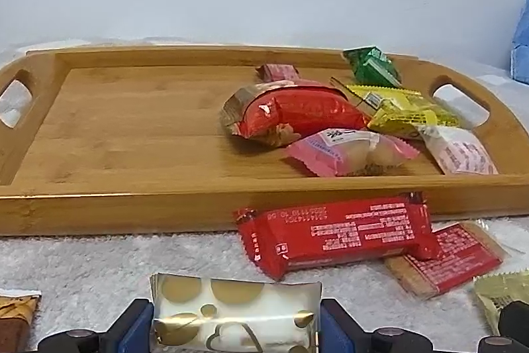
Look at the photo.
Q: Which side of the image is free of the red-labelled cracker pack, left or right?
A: Left.
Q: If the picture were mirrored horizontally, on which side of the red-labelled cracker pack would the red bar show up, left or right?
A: Right.
